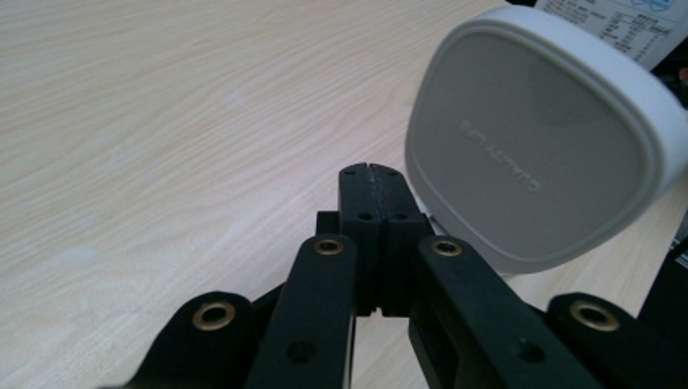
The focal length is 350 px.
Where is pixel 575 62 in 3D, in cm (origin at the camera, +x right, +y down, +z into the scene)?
(5.4, -3.1, 8.2)

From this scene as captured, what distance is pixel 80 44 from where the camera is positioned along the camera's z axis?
32.6 centimetres

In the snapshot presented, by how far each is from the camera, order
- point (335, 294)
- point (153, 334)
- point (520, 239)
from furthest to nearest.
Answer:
point (153, 334), point (520, 239), point (335, 294)

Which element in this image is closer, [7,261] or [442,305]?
[442,305]

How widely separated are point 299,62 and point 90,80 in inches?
7.31

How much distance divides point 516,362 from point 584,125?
2.60 inches

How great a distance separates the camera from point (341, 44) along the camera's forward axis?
38.4cm

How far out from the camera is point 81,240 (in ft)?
0.728

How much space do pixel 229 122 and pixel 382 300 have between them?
24.8 centimetres

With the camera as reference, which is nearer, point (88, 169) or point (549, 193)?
point (549, 193)

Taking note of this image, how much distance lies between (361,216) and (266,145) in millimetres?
214

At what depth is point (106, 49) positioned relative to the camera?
32.7 cm

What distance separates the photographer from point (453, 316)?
0.061 meters

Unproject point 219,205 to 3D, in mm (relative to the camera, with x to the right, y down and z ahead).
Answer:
(-88, 7, 250)

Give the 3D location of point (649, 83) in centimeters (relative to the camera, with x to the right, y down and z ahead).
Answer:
(6.9, -2.5, 7.8)

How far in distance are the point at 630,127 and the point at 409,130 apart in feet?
0.239

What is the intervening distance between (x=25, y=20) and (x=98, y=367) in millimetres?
345

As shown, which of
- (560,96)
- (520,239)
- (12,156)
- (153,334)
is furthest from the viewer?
(12,156)

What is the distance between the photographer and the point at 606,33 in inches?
10.36

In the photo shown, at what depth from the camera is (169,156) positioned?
0.268 m

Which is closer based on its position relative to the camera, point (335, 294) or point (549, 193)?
point (335, 294)

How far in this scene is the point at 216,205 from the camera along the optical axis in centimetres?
25.0

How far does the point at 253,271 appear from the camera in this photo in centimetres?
22.6
